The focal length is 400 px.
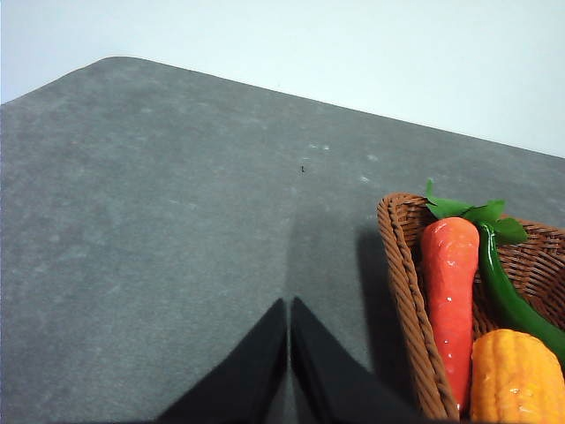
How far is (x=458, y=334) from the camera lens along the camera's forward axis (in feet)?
0.80

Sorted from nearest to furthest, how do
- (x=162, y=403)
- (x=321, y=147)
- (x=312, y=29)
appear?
(x=162, y=403)
(x=321, y=147)
(x=312, y=29)

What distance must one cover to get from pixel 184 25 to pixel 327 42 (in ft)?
0.79

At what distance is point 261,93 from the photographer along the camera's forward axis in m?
0.70

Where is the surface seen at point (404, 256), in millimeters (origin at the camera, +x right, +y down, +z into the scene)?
(72, 29, 260)

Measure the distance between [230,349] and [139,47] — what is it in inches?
24.49

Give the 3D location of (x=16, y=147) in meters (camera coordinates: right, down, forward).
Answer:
(-0.266, -0.061, 0.386)

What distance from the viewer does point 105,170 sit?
388 millimetres

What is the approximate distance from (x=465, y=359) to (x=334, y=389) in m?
0.19

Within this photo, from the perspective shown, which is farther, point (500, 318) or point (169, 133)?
point (169, 133)

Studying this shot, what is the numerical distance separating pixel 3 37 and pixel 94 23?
166mm

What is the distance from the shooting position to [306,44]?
26.74 inches

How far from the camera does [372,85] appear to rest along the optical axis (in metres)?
0.71

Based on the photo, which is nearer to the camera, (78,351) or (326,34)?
(78,351)

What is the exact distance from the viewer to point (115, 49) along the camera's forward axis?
701 mm

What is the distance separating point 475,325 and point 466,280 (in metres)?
0.05

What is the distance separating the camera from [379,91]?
28.12 inches

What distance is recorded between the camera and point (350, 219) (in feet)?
1.35

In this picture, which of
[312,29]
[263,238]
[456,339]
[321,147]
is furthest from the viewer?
[312,29]

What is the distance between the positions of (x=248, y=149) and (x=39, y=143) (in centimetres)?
21.9

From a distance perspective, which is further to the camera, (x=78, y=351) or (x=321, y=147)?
(x=321, y=147)

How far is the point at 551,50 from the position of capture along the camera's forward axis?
66.2cm

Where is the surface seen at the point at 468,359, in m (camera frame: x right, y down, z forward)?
(0.102, 0.086, 0.235)
